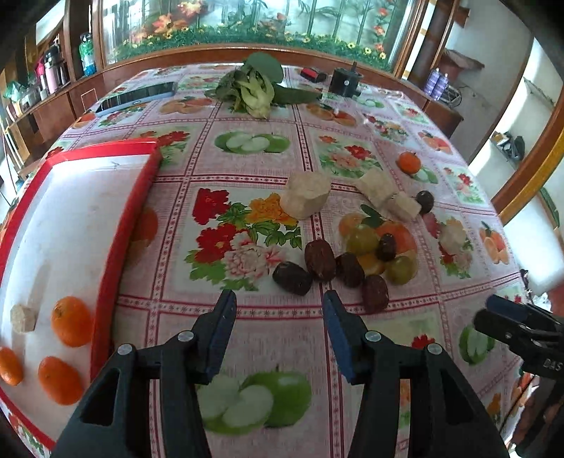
Q1. Judging from the image, how far is the surface at (263, 367) from the surface at (316, 66)?
A1. around 1292 millimeters

Q2. Judging from the image, how far is the surface at (292, 283) from the surface at (270, 298)?
A2. around 19 millimeters

Q3. Judging from the image, how far is the surface at (372, 204) from the surface at (102, 222)?
A3. around 265 millimeters

Q4. closer one? the surface at (263, 367) / the surface at (270, 298)
A4. the surface at (263, 367)

Q5. What's the camera-distance offset of the surface at (372, 204) beyond the surface at (102, 222)?
A5. around 61 millimeters

